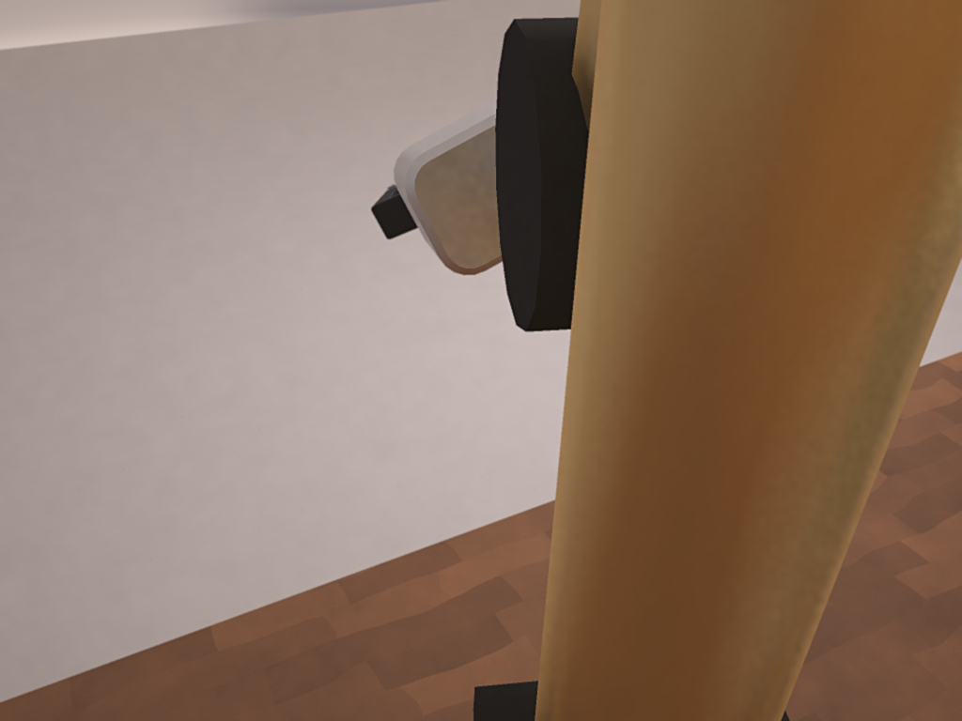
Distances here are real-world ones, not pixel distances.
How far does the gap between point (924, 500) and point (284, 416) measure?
1306 millimetres

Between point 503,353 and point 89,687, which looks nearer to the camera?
point 89,687

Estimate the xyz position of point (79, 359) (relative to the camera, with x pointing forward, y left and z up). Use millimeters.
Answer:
(1906, 829, 3)

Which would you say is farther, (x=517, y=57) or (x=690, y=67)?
(x=517, y=57)

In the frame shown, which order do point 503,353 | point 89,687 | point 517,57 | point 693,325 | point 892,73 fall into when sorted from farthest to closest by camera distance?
point 503,353
point 89,687
point 517,57
point 693,325
point 892,73

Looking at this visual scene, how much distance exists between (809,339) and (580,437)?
0.187 ft

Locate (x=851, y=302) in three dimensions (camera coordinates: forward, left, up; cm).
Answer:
(14.4, -5.8, 0.9)

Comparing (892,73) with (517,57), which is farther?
(517,57)

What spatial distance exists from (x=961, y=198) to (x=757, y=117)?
3.6 cm

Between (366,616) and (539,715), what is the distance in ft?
0.93

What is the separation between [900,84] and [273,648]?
1.563 feet

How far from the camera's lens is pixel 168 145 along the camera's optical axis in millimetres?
2948

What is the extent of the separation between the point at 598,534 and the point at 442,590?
377 millimetres

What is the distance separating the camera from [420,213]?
14.72 inches

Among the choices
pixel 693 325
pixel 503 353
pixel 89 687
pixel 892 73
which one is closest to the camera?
pixel 892 73

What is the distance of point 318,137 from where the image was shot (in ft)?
9.89

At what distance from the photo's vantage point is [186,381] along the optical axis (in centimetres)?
184.0

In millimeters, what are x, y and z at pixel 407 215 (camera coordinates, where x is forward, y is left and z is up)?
(435, 35, 68)

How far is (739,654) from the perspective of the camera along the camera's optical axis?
20.0cm

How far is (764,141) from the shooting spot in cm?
13.0

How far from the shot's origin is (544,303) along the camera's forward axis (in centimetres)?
24.4

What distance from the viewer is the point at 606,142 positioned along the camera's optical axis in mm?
154

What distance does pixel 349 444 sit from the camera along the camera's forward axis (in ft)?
5.50
